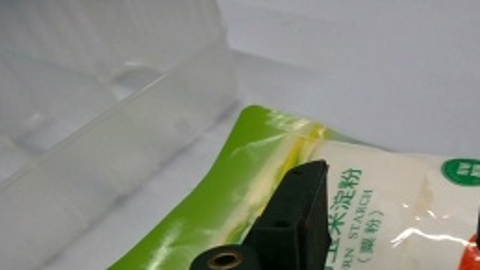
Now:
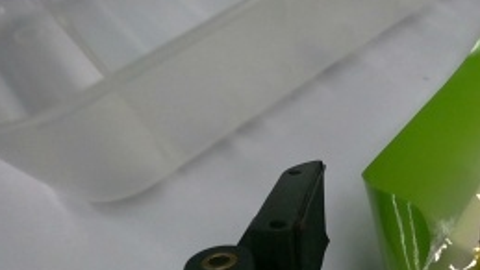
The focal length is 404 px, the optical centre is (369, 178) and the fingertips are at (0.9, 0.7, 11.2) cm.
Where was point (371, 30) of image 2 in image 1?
[154, 164]
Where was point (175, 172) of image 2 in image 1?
out of view
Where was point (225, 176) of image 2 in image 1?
out of view
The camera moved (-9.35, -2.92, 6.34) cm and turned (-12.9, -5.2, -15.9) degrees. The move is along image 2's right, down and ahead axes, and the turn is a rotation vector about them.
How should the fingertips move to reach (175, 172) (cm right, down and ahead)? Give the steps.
In image 1: out of view, so can't triangulate
Depth ~ 14.3 cm
Right of the camera = (x - centre x) * depth / focal length = (175 - 369) * 14.3 / 404 = -6.9 cm
Down from the camera = (y - centre y) * depth / focal length = (172 - 178) * 14.3 / 404 = -0.2 cm
From the fingertips = (right, down, depth) - fingertips = (-6.9, -0.2, 14.3) - (0.9, 0.7, 11.2) = (-7.8, -0.9, 3.1) cm
Between the fingers? no
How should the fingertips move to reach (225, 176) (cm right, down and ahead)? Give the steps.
In image 1: out of view, so can't triangulate
Depth ~ 14.1 cm
Right of the camera = (x - centre x) * depth / focal length = (225 - 369) * 14.1 / 404 = -5.0 cm
Down from the camera = (y - centre y) * depth / focal length = (176 - 178) * 14.1 / 404 = -0.1 cm
From the fingertips = (right, down, depth) - fingertips = (-5.0, -0.1, 14.1) - (0.9, 0.7, 11.2) = (-5.9, -0.8, 2.9) cm
Between the fingers? no
